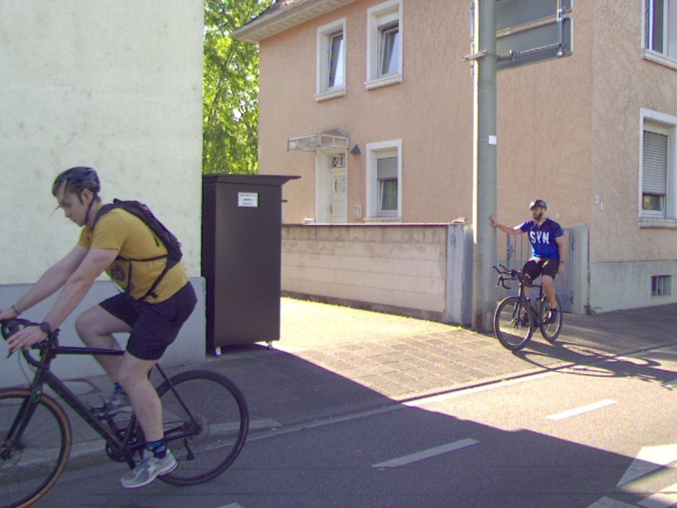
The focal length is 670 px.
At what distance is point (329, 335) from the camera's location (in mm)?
8714

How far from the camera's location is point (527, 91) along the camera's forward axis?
1294 cm

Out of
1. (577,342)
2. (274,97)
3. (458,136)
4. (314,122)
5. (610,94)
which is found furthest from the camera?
(274,97)

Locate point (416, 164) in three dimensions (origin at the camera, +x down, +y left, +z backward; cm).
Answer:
(-201, -182, -1548)

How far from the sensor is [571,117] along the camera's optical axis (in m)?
12.2

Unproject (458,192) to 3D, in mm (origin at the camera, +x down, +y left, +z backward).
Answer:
(-1286, -2616, -14489)

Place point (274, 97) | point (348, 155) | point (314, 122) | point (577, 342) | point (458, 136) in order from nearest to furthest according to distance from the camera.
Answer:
point (577, 342)
point (458, 136)
point (348, 155)
point (314, 122)
point (274, 97)

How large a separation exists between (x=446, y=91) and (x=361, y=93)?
2.99 metres

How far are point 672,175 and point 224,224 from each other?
10716mm

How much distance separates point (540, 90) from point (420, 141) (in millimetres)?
3364

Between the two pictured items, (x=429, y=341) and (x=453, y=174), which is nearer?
(x=429, y=341)

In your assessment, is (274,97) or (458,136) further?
(274,97)

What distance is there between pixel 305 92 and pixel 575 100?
348 inches

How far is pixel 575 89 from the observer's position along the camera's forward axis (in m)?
12.1

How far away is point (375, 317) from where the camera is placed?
33.9 ft

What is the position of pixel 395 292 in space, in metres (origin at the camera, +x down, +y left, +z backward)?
(0.60, -0.96, -11.03)

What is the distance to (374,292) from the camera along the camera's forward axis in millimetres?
11469

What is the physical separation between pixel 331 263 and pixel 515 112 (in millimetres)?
4711

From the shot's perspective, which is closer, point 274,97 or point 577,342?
point 577,342

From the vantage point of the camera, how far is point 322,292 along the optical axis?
41.6 feet

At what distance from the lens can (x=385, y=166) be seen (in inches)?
655

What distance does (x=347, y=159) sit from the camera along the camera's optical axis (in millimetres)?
17540

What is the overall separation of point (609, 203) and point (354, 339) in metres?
6.36
